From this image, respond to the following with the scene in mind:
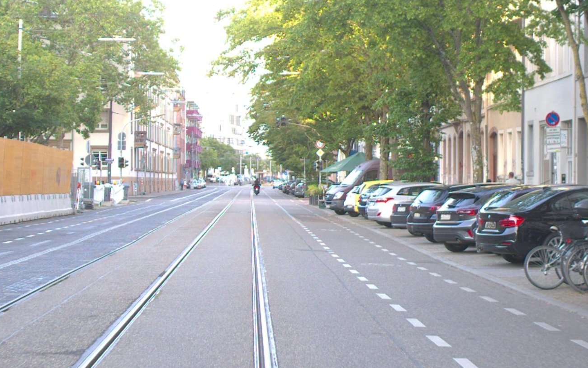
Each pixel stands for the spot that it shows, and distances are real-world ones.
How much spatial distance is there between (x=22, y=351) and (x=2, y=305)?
5.24 m

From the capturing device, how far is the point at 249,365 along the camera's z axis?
12721 mm

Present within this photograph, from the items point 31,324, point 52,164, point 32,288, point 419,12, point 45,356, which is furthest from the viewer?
point 52,164

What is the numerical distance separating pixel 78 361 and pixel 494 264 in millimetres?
17850

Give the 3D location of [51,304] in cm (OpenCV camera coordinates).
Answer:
(-295, 146, 1876)

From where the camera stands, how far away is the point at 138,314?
17603 millimetres

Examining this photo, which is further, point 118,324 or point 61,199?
point 61,199

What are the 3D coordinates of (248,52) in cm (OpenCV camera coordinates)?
(-188, -539, 6400)

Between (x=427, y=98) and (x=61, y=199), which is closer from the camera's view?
(x=427, y=98)

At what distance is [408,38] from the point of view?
144ft

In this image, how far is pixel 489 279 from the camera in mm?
25477

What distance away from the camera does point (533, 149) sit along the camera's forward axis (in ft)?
204

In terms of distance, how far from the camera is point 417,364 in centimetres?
1285

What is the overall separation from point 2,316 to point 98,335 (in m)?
2.67

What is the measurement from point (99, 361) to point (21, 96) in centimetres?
6689

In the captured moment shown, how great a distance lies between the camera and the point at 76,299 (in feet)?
63.9

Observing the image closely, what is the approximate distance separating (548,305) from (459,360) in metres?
7.12

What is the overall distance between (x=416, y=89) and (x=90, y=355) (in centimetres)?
4036

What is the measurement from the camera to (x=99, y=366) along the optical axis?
1253cm

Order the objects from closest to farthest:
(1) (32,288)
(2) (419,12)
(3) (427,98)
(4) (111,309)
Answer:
(4) (111,309) < (1) (32,288) < (2) (419,12) < (3) (427,98)

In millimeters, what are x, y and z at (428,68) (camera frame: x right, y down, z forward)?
(3852, -3289, 44642)

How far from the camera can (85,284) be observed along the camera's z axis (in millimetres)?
22244
